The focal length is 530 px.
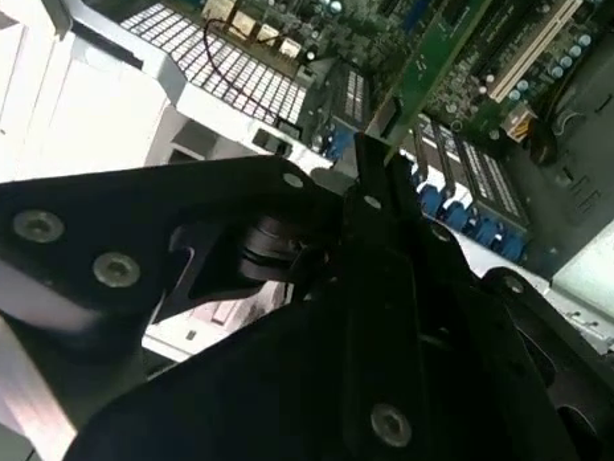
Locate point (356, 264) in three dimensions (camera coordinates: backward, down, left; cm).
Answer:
(-9.1, 0.6, -0.9)

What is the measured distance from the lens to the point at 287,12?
0.363 metres

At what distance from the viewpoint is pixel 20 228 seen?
0.239ft

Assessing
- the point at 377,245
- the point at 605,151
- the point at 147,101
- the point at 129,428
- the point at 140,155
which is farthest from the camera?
the point at 140,155

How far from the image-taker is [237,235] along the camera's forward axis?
108mm

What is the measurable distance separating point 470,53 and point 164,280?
0.348 metres

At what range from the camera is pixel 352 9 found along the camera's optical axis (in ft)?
1.179

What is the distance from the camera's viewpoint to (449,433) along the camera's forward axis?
7.5 cm

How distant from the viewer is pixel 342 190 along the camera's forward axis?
129 millimetres

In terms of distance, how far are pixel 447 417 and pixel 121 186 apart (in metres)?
0.063

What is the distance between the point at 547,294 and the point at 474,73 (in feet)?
0.552

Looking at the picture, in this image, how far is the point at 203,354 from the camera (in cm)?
7.3

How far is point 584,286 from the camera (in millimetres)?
292

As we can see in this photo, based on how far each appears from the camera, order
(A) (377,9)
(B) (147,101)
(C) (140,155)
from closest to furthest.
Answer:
(A) (377,9)
(B) (147,101)
(C) (140,155)

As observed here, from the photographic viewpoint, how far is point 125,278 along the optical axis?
7.4 centimetres

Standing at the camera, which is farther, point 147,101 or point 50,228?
point 147,101

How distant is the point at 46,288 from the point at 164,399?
0.068 ft

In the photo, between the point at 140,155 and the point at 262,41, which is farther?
the point at 140,155

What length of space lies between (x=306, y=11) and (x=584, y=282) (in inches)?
10.03

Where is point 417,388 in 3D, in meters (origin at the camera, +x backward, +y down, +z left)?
(-0.071, 0.021, -0.015)

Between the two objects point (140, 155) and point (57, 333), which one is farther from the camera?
point (140, 155)

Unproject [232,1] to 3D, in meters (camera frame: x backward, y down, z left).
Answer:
(-0.338, -0.150, 0.049)

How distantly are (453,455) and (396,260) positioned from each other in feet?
0.116
